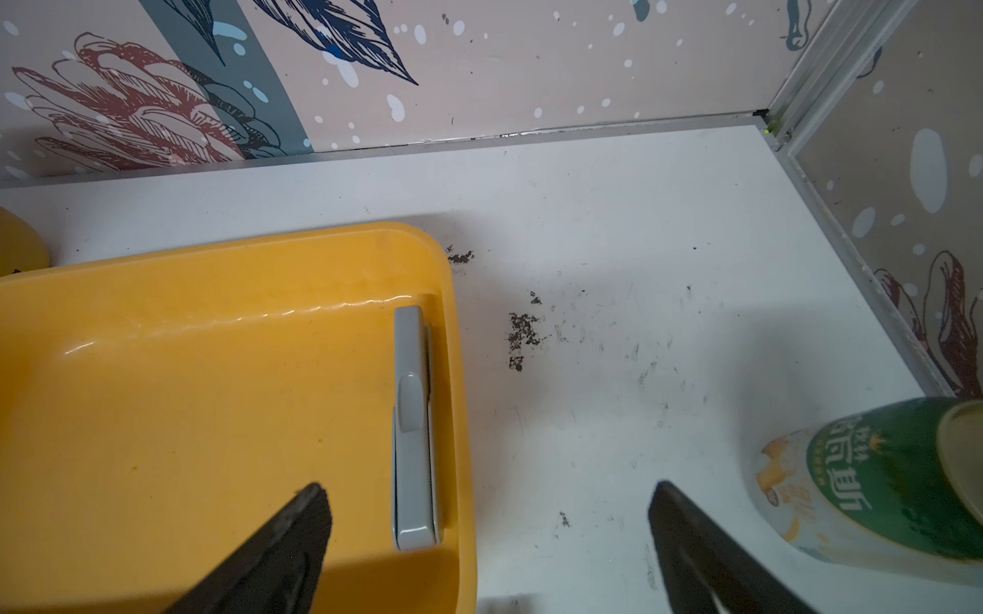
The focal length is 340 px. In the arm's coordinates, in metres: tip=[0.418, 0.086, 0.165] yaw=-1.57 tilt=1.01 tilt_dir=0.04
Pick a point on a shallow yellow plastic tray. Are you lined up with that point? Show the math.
Shallow yellow plastic tray: pixel (196, 372)
Spot straight below the gripper: (506, 515)
Offset right in the picture ≈ -0.245 m
Offset up in the picture ≈ 0.090 m
Picture right, in the arm's axes = (cos(yaw), sin(yaw)) = (cos(-1.57), sin(-1.57)) = (0.001, -1.000)
Picture up, in the arm's axes = (-sin(yaw), cos(yaw)) = (1.000, 0.001)
Move = offset right * picture right + offset up * picture up = -0.245 * (0.001, -1.000) + 0.090 * (1.000, 0.001) = (0.090, 0.245) m
Goal = tip + move = (0.418, 0.086) + (0.090, 0.245) = (0.508, 0.331) m
Length of the move = sqrt(0.090^2 + 0.245^2) = 0.261 m
Lined up (within 0.02 m)? 0.261 >= 0.02, so no
